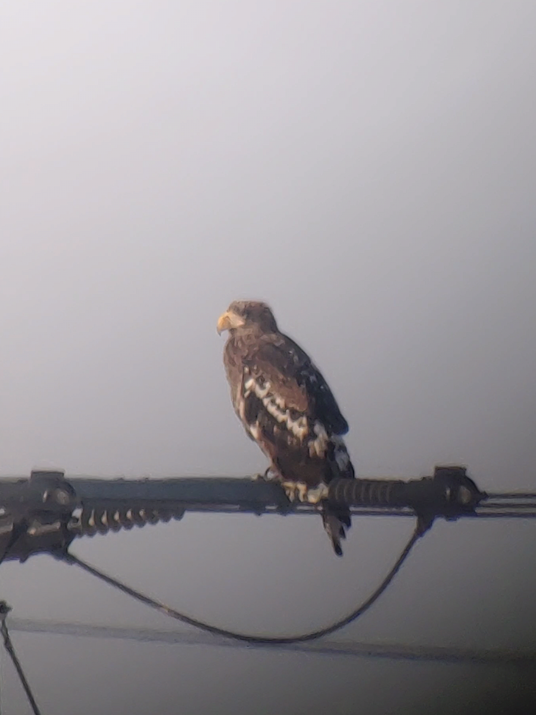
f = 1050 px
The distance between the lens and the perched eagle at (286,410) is 318 cm.
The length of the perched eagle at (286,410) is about 83 cm.
